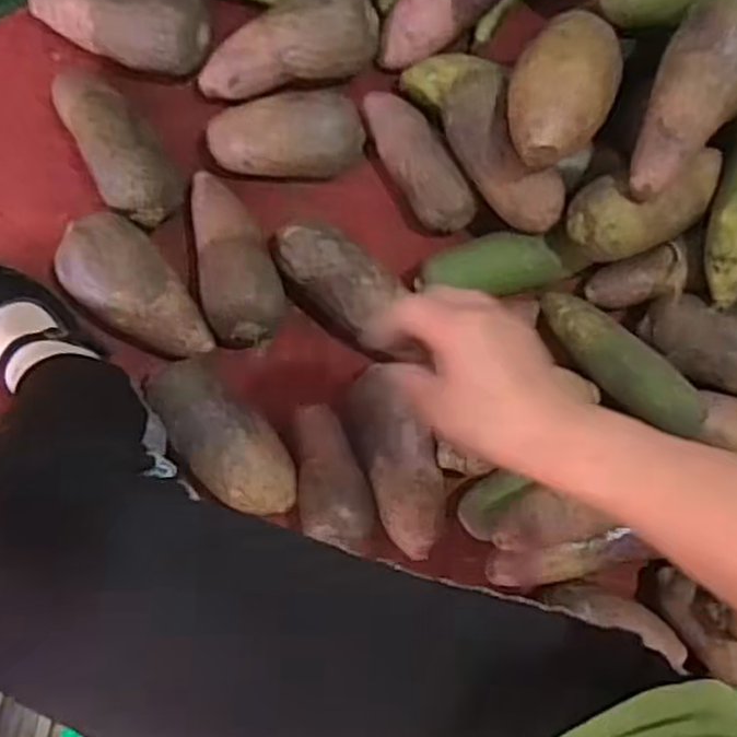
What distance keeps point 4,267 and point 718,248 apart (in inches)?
25.32

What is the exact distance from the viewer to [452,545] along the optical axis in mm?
718

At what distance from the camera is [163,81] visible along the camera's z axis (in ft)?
2.682

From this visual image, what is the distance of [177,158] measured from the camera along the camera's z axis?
0.813 m

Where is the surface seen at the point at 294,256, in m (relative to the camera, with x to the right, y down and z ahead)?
(-0.064, -0.095, 0.728)

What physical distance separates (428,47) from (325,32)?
0.100 metres

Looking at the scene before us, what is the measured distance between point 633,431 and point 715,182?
417 millimetres

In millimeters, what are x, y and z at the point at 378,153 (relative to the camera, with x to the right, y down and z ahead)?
(11, -196, 779)

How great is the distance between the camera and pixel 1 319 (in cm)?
70.9

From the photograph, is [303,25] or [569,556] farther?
[303,25]

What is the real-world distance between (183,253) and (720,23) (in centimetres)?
50.5

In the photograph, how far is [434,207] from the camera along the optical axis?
0.748 metres

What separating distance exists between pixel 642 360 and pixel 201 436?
386mm

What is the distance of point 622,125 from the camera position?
74.8 cm

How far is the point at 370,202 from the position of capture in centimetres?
87.3

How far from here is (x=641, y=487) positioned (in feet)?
1.192

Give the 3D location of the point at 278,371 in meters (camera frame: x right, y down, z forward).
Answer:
(-0.084, 0.007, 0.772)

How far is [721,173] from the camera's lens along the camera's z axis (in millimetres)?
715

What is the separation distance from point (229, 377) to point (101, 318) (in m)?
0.125
